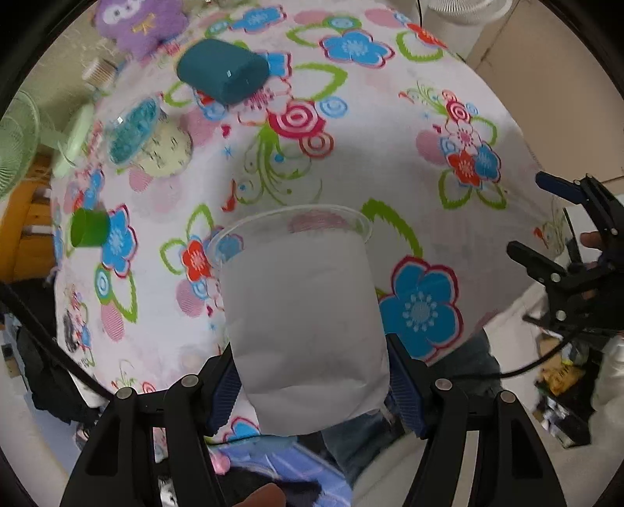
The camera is 20 cm above the tabletop.
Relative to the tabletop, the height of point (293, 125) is 0 cm.
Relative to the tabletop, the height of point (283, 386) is 12 cm.
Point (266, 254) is 11 cm above the tabletop.
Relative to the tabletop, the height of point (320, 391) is 12 cm.
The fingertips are 7 cm off the tabletop.
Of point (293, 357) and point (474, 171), point (293, 357) is higher.
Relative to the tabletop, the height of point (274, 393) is 12 cm.
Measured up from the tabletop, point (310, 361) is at 12 cm.
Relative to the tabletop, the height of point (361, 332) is 11 cm.
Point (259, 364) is 12 cm above the tabletop.
